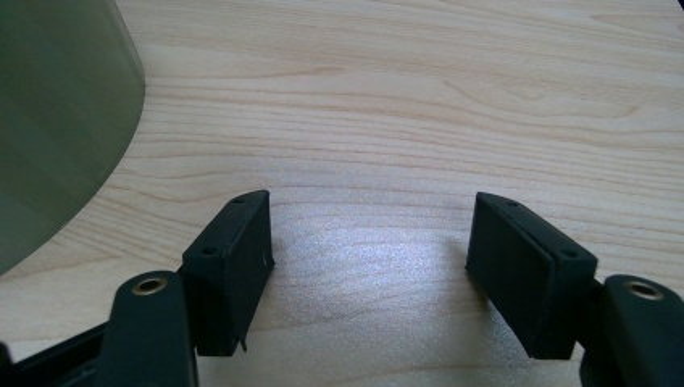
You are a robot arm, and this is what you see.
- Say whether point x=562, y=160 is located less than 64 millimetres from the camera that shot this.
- no
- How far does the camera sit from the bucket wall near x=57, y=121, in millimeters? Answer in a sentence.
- That's 96 millimetres.
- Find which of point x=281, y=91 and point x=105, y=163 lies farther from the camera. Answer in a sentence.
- I think point x=281, y=91.
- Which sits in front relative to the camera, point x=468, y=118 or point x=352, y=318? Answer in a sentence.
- That would be point x=352, y=318.
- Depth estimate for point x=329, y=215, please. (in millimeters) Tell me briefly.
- Roughly 115 millimetres from the viewpoint.
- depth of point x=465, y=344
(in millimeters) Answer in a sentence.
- The depth is 96 millimetres.
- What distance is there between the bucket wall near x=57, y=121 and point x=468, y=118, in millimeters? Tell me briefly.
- Estimated: 136 millimetres.
